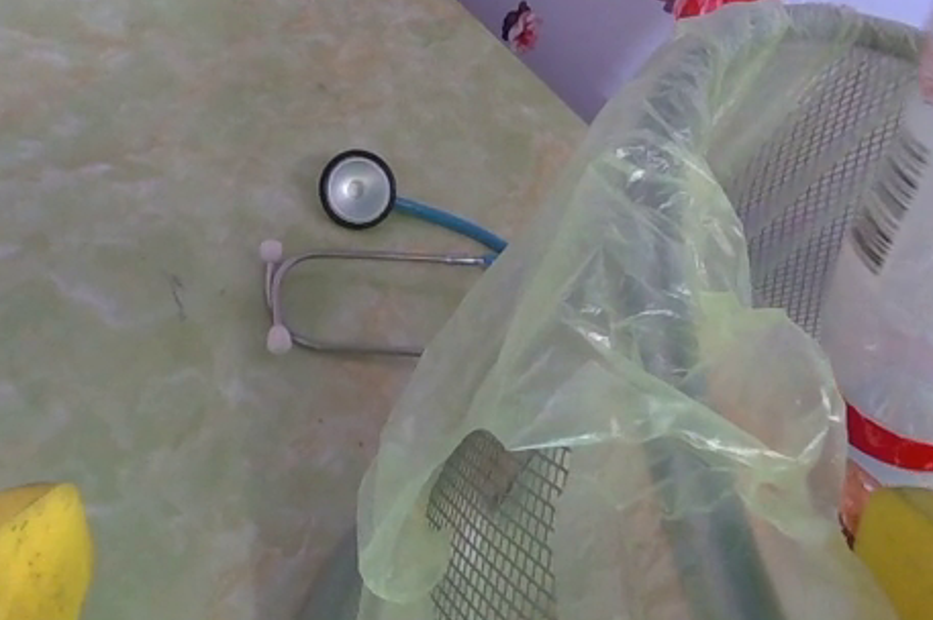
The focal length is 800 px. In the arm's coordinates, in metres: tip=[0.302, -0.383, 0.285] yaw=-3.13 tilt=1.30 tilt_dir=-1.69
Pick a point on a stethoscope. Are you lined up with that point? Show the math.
Stethoscope: pixel (370, 257)
Spot straight below the gripper: below the image
Error right in the image ≈ 0.055 m
Error up in the image ≈ 0.255 m
Image right, in the arm's axes = (cos(yaw), sin(yaw)) = (cos(-3.13), sin(-3.13)) = (-1.000, -0.012)
Image up, in the arm's axes = (-sin(yaw), cos(yaw)) = (0.012, -1.000)
Move = error right * image right + error up * image up = 0.055 * (-1.000, -0.012) + 0.255 * (0.012, -1.000) = (-0.052, -0.256) m
Target = tip + move = (0.302, -0.383) + (-0.052, -0.256) = (0.250, -0.639) m
Distance to move = sqrt((-0.052)^2 + (-0.256)^2) = 0.261 m
Lined up (within 0.02 m)? 0.261 >= 0.02, so no
